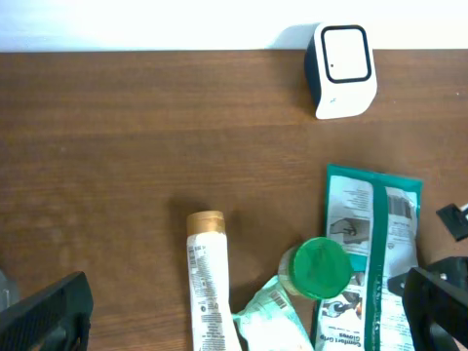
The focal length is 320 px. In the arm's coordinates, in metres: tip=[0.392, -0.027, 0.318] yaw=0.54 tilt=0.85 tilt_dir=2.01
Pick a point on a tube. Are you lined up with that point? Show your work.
Tube: pixel (214, 336)
Spot straight below the gripper: (219, 299)
Error right in the image ≈ -0.003 m
Error up in the image ≈ -0.039 m
Image right, in the arm's axes = (cos(yaw), sin(yaw)) = (cos(0.54), sin(0.54)) = (0.858, 0.514)
Image up, in the arm's axes = (-sin(yaw), cos(yaw)) = (-0.514, 0.858)
Move = error right × image right + error up × image up = -0.003 × (0.858, 0.514) + (-0.039) × (-0.514, 0.858) = (0.017, -0.035) m
Target = tip + move = (0.392, -0.027) + (0.017, -0.035) = (0.409, -0.062) m
Length of the move = √(0.017² + (-0.035)²) = 0.039 m
Lined up (within 0.02 m)? 0.039 ≥ 0.02, so no
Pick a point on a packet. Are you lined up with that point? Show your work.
Packet: pixel (372, 199)
Spot straight below the gripper: (219, 299)
Error right in the image ≈ 0.223 m
Error up in the image ≈ 0.142 m
Image right, in the arm's axes = (cos(yaw), sin(yaw)) = (cos(0.54), sin(0.54)) = (0.858, 0.514)
Image up, in the arm's axes = (-sin(yaw), cos(yaw)) = (-0.514, 0.858)
Move = error right × image right + error up × image up = 0.223 × (0.858, 0.514) + 0.142 × (-0.514, 0.858) = (0.118, 0.236) m
Target = tip + move = (0.392, -0.027) + (0.118, 0.236) = (0.510, 0.209) m
Length of the move = √(0.118² + 0.236²) = 0.264 m
Lined up (within 0.02 m)? 0.264 ≥ 0.02, so no
